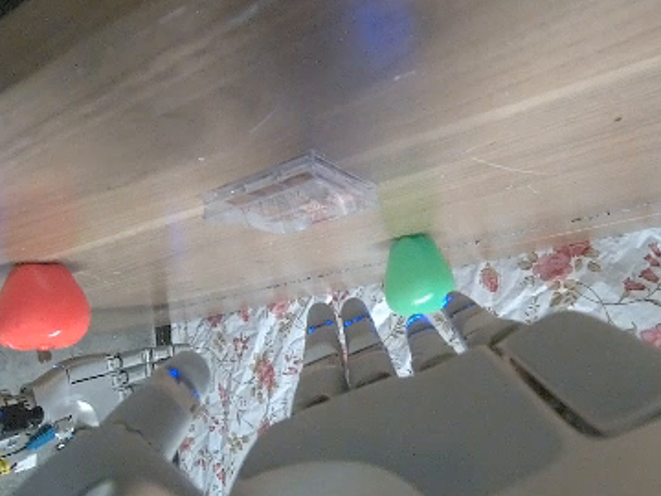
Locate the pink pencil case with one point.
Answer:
Can't see any pink pencil case.
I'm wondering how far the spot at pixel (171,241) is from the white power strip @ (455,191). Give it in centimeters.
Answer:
Not in the image.
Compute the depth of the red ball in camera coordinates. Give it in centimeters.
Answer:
30
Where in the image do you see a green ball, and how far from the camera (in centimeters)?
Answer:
(415,274), 39 centimeters
